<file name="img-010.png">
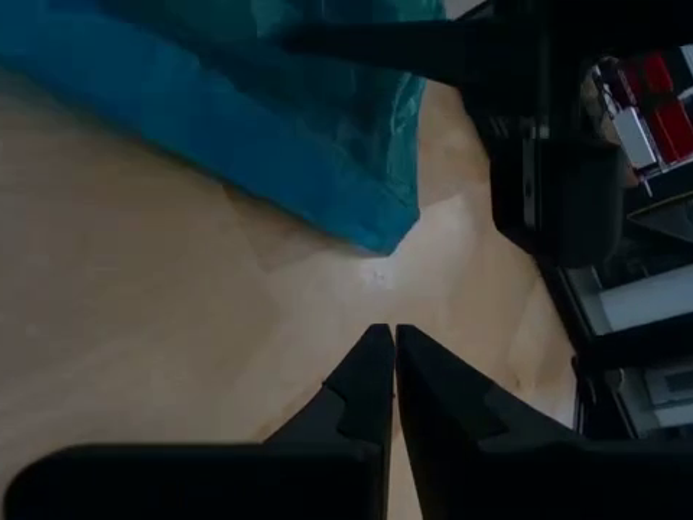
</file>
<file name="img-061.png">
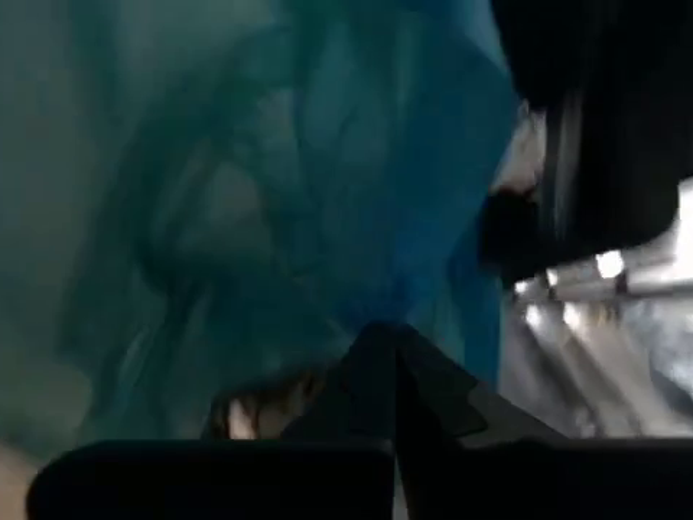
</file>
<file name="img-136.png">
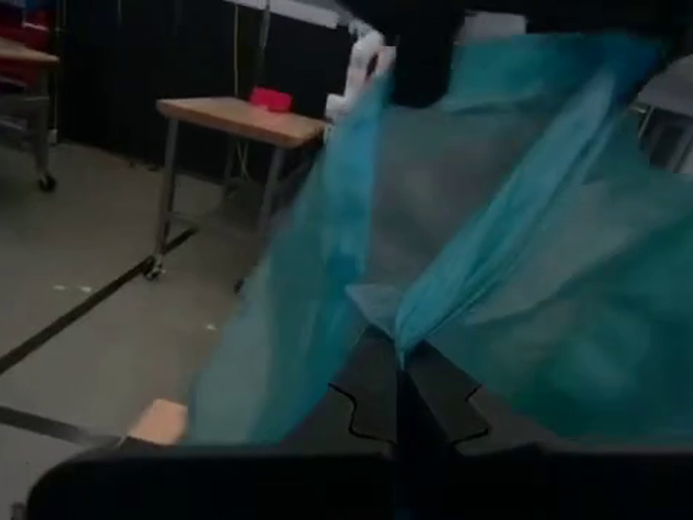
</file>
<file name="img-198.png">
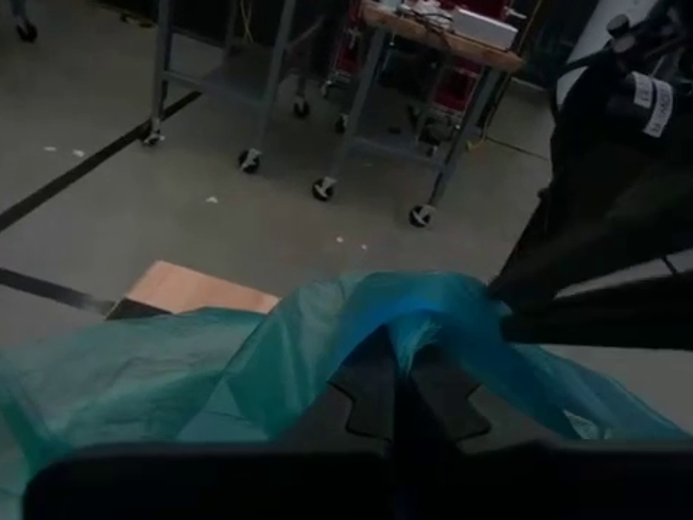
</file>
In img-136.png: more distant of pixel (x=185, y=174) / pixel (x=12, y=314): pixel (x=185, y=174)
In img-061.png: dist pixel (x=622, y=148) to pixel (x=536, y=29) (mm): 50
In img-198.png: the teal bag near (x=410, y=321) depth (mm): 100
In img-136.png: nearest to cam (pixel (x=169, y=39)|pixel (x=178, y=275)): pixel (x=178, y=275)
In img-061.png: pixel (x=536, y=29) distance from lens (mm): 150
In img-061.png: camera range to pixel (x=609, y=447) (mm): 35
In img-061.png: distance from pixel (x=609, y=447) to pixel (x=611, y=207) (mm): 113
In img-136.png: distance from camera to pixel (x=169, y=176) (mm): 2632
